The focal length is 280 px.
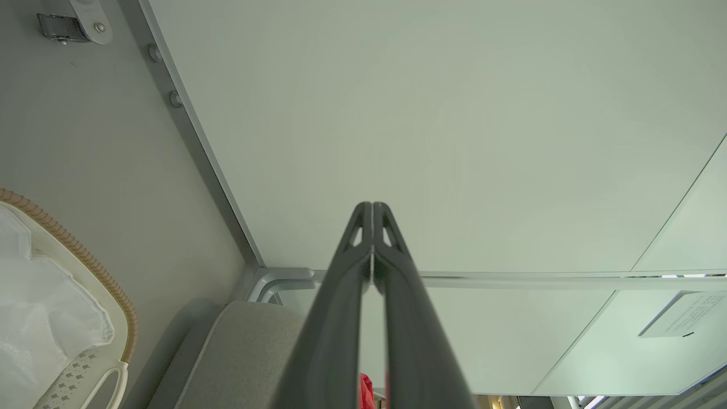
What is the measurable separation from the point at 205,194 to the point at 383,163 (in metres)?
0.491

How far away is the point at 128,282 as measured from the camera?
1.672 feet

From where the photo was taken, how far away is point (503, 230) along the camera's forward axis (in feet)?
2.337

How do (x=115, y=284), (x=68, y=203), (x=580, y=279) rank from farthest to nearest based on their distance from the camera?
(x=580, y=279) → (x=68, y=203) → (x=115, y=284)

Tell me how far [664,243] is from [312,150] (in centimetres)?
93.0

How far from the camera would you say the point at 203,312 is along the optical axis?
2.371 ft

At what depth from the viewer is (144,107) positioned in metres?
0.553

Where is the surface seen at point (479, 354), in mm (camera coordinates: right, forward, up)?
(464, 1095, -643)

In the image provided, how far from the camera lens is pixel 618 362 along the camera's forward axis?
40.45 inches

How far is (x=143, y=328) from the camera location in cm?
53.9

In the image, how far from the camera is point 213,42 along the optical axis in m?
0.505

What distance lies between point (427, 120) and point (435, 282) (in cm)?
52.3

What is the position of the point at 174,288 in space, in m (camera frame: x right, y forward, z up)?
(-0.438, 0.625, -0.215)

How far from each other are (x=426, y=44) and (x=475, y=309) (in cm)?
83.5

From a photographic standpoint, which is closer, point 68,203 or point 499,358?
point 68,203

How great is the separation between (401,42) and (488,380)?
1433 mm

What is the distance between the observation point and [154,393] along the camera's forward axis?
551mm

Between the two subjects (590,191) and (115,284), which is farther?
(590,191)

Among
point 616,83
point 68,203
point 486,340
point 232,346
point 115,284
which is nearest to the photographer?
point 115,284

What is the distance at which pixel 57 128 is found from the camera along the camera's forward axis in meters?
0.397

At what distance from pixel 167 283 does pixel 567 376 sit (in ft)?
4.996

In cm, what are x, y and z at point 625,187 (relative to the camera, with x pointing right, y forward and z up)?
(58.5, 59.6, 1.8)

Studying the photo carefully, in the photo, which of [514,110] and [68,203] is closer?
[68,203]
